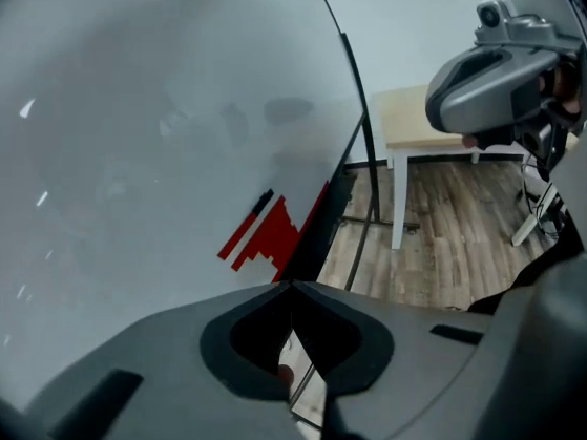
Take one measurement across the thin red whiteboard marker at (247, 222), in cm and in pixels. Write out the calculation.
Physical size ~ 9.3 cm
Edges: (221, 258), (271, 190)
Apparent size = sqrt((271 - 221)**2 + (258 - 190)**2) = 84 px
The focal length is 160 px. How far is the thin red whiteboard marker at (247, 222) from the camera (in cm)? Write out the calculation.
Distance = focal length * physical size / apparent size = 160 * 9.3 / 84 = 17.7 cm
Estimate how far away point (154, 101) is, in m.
0.09
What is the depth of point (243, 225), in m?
0.16
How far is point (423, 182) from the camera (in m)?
1.09
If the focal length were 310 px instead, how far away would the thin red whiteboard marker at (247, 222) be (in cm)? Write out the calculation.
Distance = focal length * physical size / apparent size = 310 * 9.3 / 84 = 34.3 cm
